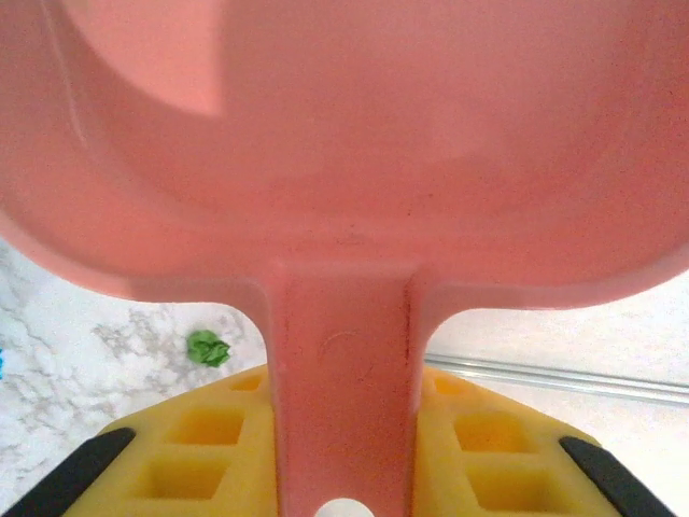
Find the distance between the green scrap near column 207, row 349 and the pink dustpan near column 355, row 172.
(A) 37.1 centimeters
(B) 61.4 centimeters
(B)
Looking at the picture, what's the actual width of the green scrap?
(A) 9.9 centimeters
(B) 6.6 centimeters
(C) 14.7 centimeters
(B)
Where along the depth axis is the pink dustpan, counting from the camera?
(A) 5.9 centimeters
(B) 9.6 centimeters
(B)
